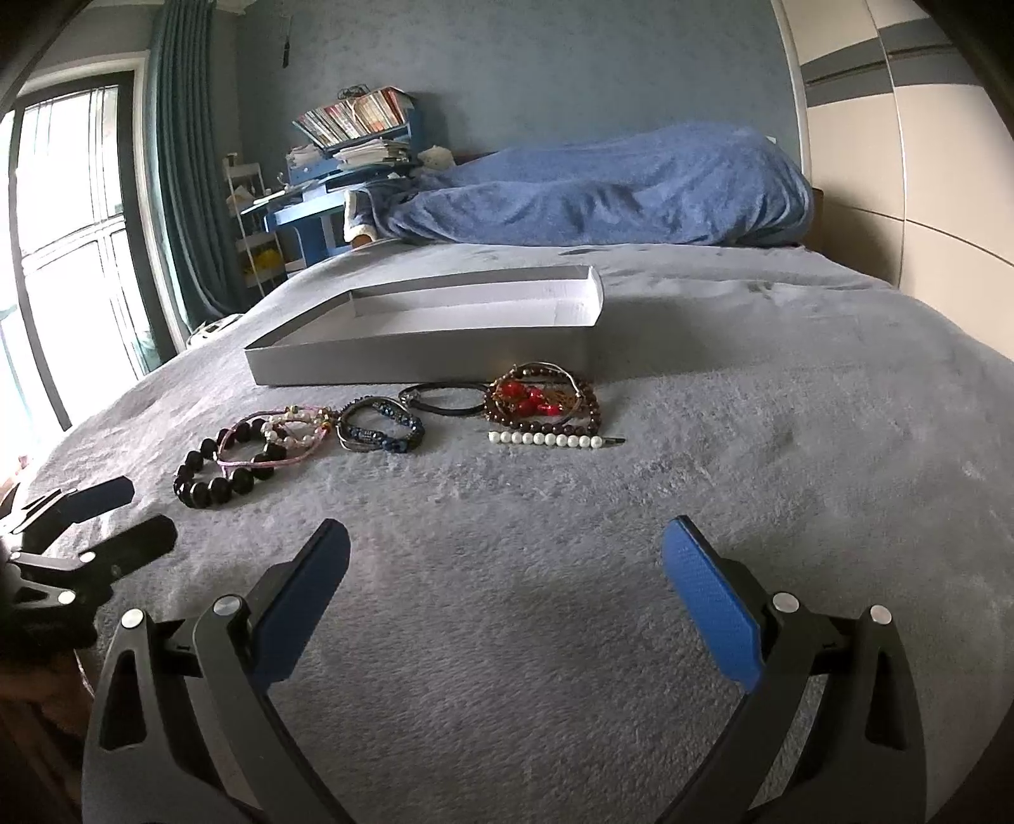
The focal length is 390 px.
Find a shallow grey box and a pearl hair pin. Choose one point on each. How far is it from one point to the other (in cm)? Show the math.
Shallow grey box: pixel (508, 333), depth ≈ 22.8 cm
Pearl hair pin: pixel (533, 438), depth ≈ 19.1 cm
Difference across the image ≈ 6.1 cm
Depth difference = 22.8 - 19.1 = 3.7 cm
Total distance = √(difference across the image² + depth difference²) = √(6.1² + 3.7²) = 7.1 cm
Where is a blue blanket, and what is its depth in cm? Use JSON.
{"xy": [705, 184], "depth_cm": 77.8}
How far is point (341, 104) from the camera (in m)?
1.332
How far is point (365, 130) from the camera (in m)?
1.413
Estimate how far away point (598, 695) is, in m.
0.082
